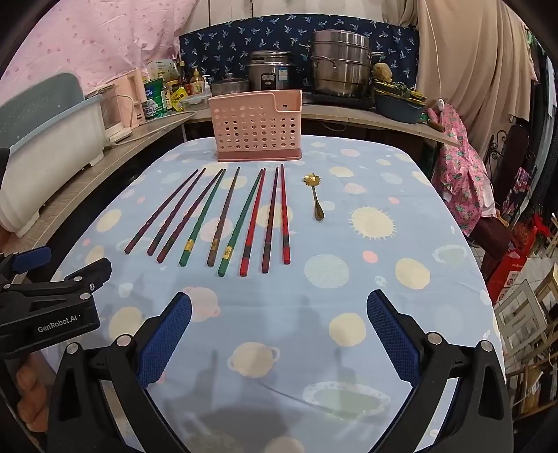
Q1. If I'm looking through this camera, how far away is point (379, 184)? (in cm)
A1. 35.9cm

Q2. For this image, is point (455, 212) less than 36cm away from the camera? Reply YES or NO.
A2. NO

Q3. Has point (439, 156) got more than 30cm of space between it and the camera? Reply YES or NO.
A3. YES

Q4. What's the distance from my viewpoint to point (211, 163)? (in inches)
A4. 17.6in

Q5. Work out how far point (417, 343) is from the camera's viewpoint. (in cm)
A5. 6.4cm

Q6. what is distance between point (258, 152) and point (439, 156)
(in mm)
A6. 844mm

